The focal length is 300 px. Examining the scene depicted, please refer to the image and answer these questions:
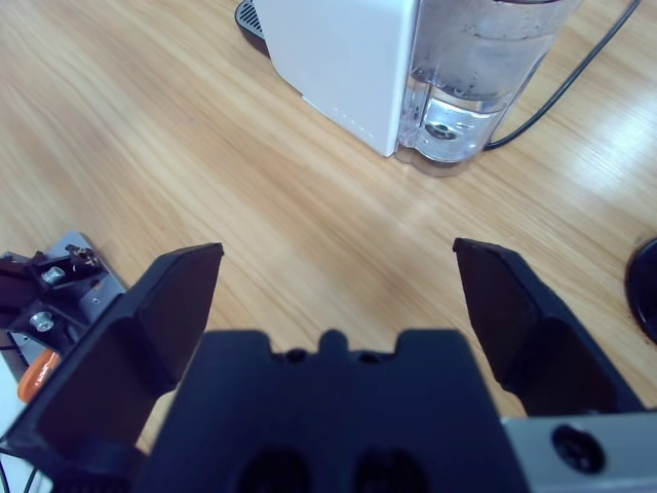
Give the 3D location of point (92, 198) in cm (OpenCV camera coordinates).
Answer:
(-26.5, -6.7, 32.8)

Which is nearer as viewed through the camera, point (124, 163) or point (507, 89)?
point (507, 89)

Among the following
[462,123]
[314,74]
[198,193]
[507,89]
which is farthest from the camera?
[198,193]

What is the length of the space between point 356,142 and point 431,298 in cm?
17.6

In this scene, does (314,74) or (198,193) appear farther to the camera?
(198,193)

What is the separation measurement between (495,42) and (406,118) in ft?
0.317

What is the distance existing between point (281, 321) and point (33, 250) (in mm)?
286

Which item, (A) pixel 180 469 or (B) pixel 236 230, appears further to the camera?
(B) pixel 236 230

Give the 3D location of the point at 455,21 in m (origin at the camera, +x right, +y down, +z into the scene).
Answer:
(0.064, -0.129, 0.162)

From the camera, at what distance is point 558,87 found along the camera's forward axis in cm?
31.5

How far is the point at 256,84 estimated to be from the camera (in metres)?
0.352

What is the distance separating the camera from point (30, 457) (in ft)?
0.156

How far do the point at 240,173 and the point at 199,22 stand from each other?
24.0 cm

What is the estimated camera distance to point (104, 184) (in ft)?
1.089

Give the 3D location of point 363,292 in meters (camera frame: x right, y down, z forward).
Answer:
(0.025, 0.028, 0.274)

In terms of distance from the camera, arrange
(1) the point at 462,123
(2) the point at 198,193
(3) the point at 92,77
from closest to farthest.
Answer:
1. (1) the point at 462,123
2. (2) the point at 198,193
3. (3) the point at 92,77

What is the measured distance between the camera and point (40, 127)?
365 mm

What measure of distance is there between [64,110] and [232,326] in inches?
14.13

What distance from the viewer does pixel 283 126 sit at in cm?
33.2

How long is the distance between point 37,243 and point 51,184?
7.2 cm

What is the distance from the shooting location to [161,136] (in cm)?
34.3

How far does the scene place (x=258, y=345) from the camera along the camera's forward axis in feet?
0.188

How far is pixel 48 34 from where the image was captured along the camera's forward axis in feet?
1.366
